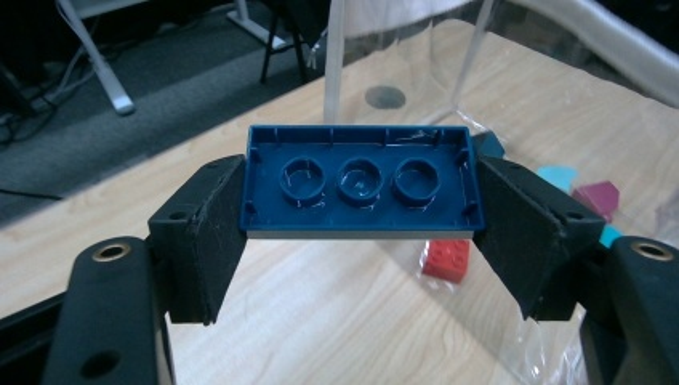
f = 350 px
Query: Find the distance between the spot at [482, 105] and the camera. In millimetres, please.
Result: 431 mm.
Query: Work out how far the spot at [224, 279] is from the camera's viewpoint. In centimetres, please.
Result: 8.4 cm.
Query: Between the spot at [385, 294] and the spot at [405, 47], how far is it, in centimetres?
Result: 20.2 cm.
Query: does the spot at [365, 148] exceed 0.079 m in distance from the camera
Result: Yes.
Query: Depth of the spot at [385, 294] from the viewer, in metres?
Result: 0.274 m.
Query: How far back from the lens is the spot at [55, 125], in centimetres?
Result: 143.2 cm.
